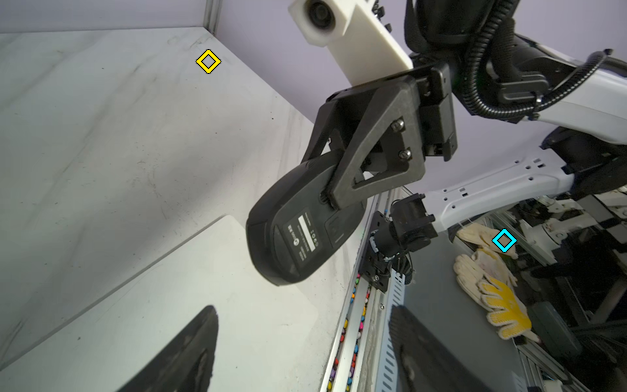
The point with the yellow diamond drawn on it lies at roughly 23 inches from the camera.
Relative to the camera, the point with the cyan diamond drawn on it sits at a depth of 31 inches.
